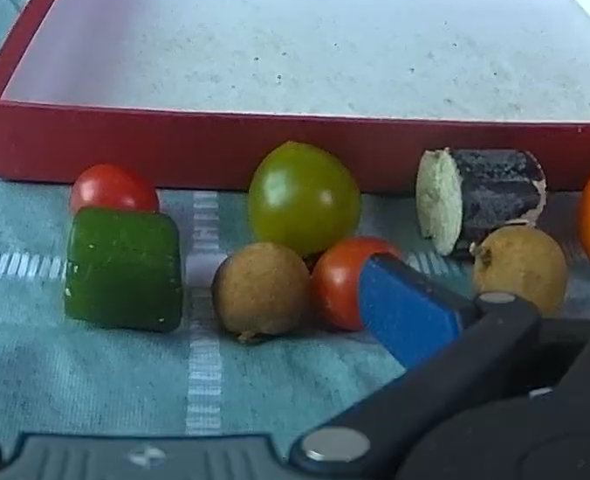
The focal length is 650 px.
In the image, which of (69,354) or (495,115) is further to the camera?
(495,115)

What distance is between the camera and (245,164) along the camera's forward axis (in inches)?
8.35

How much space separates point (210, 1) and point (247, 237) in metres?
0.176

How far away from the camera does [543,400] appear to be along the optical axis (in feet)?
0.247

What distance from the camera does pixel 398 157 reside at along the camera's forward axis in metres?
0.214

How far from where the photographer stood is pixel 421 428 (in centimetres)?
7.5

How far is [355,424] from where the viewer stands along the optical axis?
0.241ft

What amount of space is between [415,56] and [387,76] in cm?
2.7

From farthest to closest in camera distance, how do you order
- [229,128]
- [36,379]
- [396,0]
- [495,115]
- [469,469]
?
[396,0], [495,115], [229,128], [36,379], [469,469]

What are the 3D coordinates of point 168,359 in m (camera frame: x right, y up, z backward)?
(-0.032, -0.032, -0.167)

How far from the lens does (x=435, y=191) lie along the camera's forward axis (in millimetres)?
210

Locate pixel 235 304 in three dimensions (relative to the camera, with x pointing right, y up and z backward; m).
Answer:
(-0.015, -0.017, -0.172)

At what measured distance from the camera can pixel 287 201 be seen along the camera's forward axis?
7.50 inches

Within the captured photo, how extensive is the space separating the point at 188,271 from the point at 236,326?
3.0cm

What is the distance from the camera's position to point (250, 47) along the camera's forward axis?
0.295m

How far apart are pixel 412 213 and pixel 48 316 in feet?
0.407

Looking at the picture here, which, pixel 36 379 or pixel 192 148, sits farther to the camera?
pixel 192 148

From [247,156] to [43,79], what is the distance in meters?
0.113

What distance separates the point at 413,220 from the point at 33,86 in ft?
0.532

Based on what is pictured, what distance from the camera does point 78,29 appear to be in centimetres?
29.8

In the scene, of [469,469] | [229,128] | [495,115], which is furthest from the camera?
[495,115]

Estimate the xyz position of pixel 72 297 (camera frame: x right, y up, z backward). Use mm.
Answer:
(-57, -16, -164)
